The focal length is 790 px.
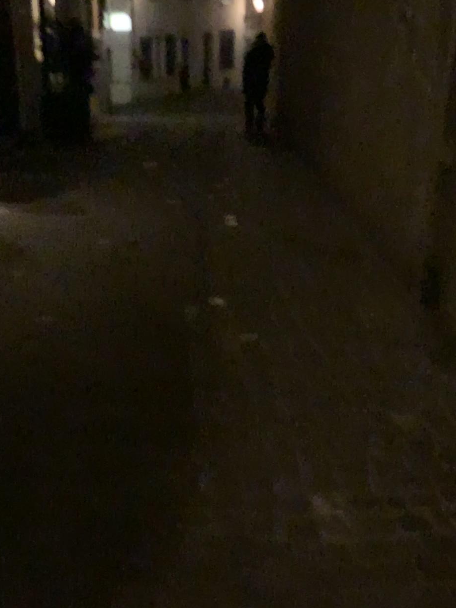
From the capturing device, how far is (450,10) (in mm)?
3890

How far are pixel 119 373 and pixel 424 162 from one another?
1.95m

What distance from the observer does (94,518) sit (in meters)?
2.28

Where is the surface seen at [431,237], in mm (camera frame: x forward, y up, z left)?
(3979, 336, -1022)

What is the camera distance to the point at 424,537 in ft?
7.35

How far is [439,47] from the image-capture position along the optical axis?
3.96 metres

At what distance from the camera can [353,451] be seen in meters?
2.70

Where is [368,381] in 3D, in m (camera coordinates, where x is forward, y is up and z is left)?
(3.23, -0.32, -0.58)

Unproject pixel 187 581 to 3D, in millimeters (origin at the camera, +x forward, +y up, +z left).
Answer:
(2032, -722, 107)

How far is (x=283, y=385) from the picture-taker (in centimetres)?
320

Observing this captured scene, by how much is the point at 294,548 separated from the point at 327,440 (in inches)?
25.1

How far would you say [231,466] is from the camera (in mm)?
2589

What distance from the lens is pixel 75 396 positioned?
303cm

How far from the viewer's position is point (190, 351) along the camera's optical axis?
3.52 metres
